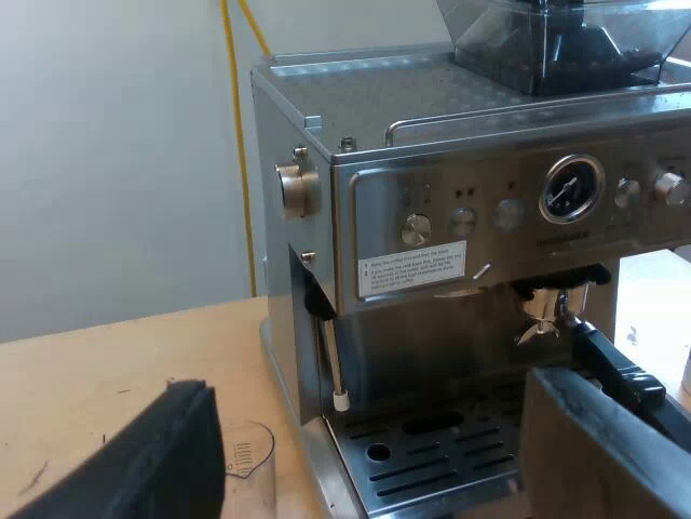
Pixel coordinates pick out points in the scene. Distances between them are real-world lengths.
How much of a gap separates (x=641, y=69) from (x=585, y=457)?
16.83 inches

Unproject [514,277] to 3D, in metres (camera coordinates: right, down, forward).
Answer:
(0.102, 0.001, 0.417)

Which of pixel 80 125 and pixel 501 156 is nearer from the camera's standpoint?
pixel 501 156

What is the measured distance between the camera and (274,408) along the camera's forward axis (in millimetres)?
651

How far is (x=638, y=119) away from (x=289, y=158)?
21.7 centimetres

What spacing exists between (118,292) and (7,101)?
359 mm

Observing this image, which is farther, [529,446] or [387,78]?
[387,78]

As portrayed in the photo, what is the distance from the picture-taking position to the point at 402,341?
55.1 centimetres

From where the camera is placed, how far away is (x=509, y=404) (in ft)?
1.856

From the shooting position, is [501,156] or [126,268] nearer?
[501,156]

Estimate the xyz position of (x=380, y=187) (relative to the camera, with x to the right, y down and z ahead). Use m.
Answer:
(0.014, -0.048, 0.357)

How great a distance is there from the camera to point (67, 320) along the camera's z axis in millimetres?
1171

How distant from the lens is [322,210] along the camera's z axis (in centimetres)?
38.3

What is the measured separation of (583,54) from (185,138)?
82.6 centimetres

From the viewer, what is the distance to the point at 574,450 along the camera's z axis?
0.096 m

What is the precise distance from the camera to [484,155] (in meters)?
0.367

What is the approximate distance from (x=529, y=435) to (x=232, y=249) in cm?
114.6

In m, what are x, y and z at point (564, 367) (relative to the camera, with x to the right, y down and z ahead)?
(0.196, 0.085, 0.613)

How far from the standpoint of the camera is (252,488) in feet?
1.436

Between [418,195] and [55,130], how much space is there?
87.5 cm

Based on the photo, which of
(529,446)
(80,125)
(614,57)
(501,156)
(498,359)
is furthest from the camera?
(80,125)

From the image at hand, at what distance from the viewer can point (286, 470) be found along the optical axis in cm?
57.8

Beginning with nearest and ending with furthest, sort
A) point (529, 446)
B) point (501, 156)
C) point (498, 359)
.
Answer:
1. point (529, 446)
2. point (501, 156)
3. point (498, 359)
